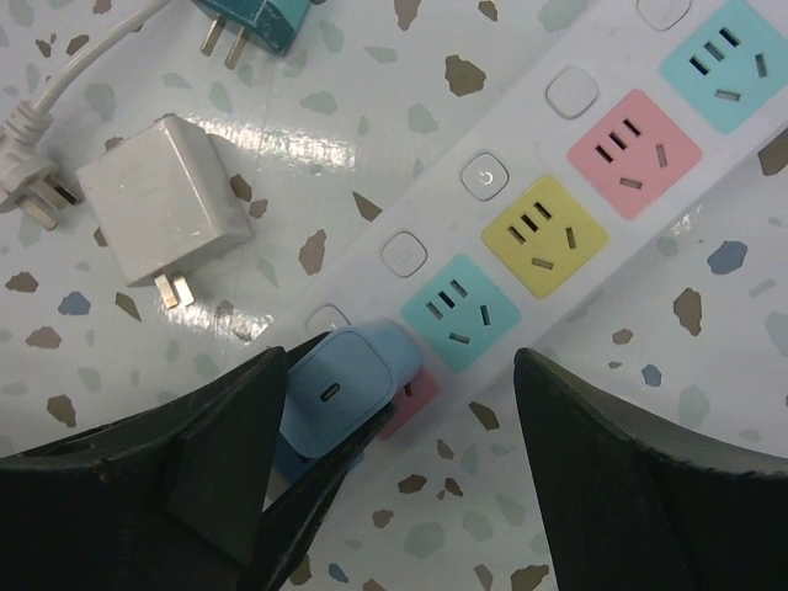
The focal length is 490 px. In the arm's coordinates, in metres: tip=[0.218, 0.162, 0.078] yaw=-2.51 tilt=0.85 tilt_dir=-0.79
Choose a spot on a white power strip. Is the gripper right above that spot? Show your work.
White power strip: at (674, 83)
Where the gripper would land: (401, 359)
Error right in the image ≈ 0.091 m
Error up in the image ≈ 0.093 m
Image right, in the arm's axes = (cos(yaw), sin(yaw)) = (cos(-2.51), sin(-2.51)) = (-0.807, -0.590)
Image up, in the arm's axes = (-sin(yaw), cos(yaw)) = (0.590, -0.807)
Move = error right * image right + error up * image up = 0.091 * (-0.807, -0.590) + 0.093 * (0.590, -0.807) = (-0.019, -0.129) m
New position = tip + move = (0.218, 0.162) + (-0.019, -0.129) = (0.199, 0.033) m
Distance to move = sqrt((-0.019)^2 + (-0.129)^2) = 0.130 m
Lined up (within 0.02 m)? 0.130 >= 0.02, so no
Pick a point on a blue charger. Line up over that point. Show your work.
Blue charger: at (360, 366)
Where the gripper would land: (401, 359)
Error right in the image ≈ -0.011 m
Error up in the image ≈ -0.001 m
Image right, in the arm's axes = (cos(yaw), sin(yaw)) = (cos(-2.51), sin(-2.51)) = (-0.807, -0.590)
Image up, in the arm's axes = (-sin(yaw), cos(yaw)) = (0.590, -0.807)
Move = error right * image right + error up * image up = -0.011 * (-0.807, -0.590) + (-0.001) * (0.590, -0.807) = (0.008, 0.007) m
New position = tip + move = (0.218, 0.162) + (0.008, 0.007) = (0.226, 0.169) m
Distance to move = sqrt(0.008^2 + 0.007^2) = 0.011 m
Lined up before moving (within 0.02 m)? 0.011 < 0.02, so yes
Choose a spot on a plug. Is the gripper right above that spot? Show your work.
Plug: at (160, 196)
Where the gripper would land: (401, 359)
Error right in the image ≈ -0.108 m
Error up in the image ≈ 0.061 m
Image right, in the arm's axes = (cos(yaw), sin(yaw)) = (cos(-2.51), sin(-2.51)) = (-0.807, -0.590)
Image up, in the arm's axes = (-sin(yaw), cos(yaw)) = (0.590, -0.807)
Move = error right * image right + error up * image up = -0.108 * (-0.807, -0.590) + 0.061 * (0.590, -0.807) = (0.123, 0.014) m
New position = tip + move = (0.218, 0.162) + (0.123, 0.014) = (0.341, 0.176) m
Distance to move = sqrt(0.123^2 + 0.014^2) = 0.124 m
Lined up (within 0.02 m)? 0.124 >= 0.02, so no
